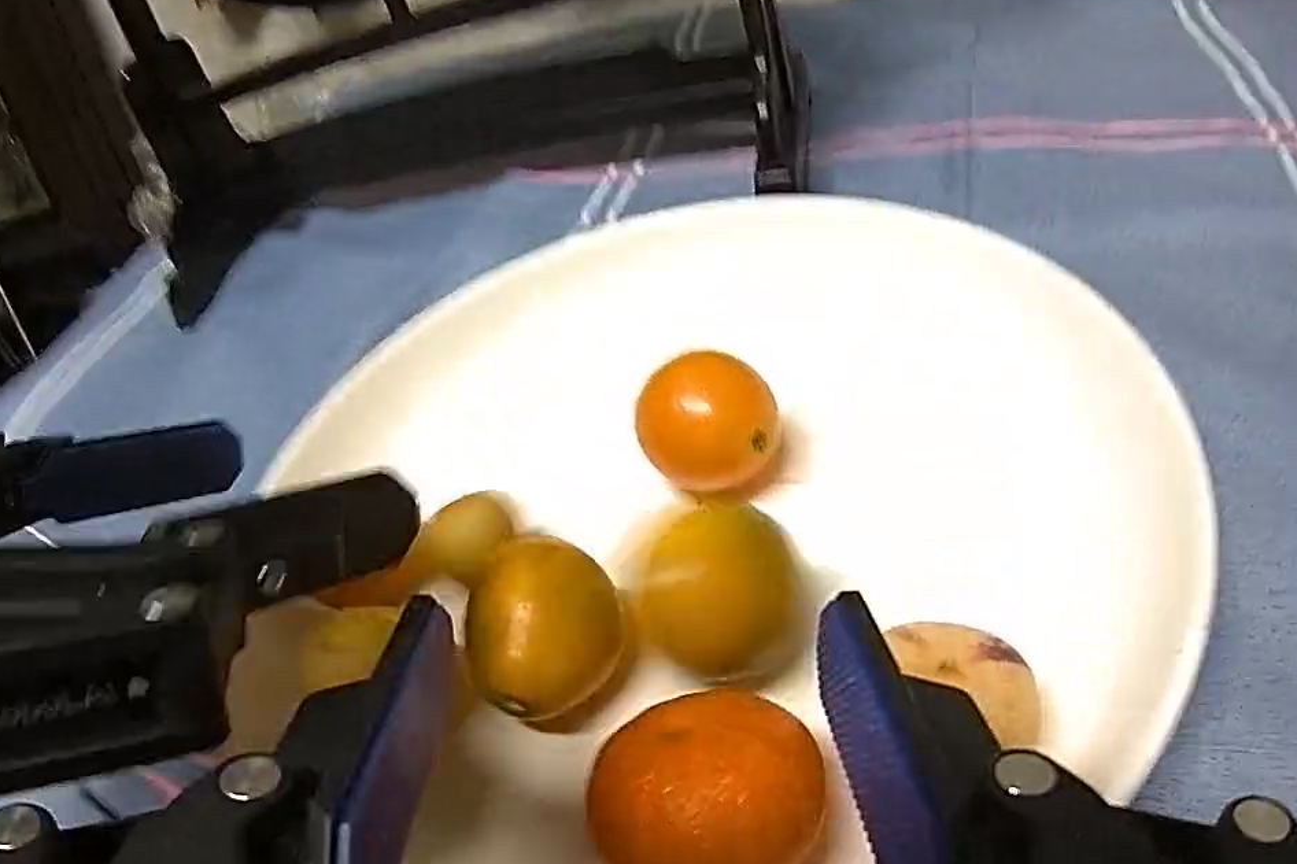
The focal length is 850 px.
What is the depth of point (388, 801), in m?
0.08
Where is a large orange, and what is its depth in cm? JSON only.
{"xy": [706, 794], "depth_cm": 13.1}
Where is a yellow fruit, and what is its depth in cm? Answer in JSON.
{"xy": [547, 627], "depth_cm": 17.3}
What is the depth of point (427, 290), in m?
0.36
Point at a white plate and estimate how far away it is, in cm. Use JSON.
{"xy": [996, 465], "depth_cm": 20.7}
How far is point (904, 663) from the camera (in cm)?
14.4
